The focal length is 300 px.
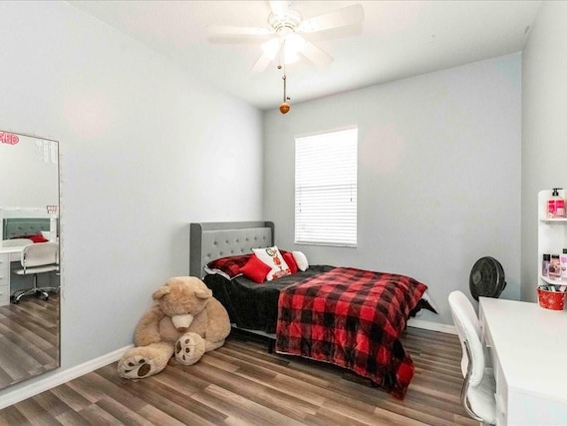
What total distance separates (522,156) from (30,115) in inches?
167

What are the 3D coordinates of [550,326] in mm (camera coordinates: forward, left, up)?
(1564, -1380, -588)

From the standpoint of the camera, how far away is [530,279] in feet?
8.53

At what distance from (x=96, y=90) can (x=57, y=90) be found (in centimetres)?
29

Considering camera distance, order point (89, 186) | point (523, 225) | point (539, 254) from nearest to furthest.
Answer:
point (539, 254), point (89, 186), point (523, 225)

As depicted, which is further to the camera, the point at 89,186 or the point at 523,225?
the point at 523,225

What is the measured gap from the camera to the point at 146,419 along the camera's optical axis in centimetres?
185

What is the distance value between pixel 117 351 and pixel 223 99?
120 inches

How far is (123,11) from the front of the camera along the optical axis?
2341 millimetres

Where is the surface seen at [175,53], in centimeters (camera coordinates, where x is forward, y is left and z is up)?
(297, 109, 160)

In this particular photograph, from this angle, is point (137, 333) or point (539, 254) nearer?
point (539, 254)

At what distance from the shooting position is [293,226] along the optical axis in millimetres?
4347

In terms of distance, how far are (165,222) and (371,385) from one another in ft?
7.79

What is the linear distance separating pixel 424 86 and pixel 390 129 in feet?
1.87

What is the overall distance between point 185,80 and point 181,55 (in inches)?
12.0

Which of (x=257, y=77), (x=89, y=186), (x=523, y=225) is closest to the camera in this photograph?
(x=89, y=186)

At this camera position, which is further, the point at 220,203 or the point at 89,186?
the point at 220,203

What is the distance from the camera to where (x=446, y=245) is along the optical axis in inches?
130

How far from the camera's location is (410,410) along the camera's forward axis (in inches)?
77.2

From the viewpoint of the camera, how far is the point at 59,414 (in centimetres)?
189

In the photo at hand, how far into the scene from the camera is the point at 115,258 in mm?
2591

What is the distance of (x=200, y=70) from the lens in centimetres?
331

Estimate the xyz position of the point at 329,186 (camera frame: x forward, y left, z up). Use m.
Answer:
(4.06, -0.62, 0.37)
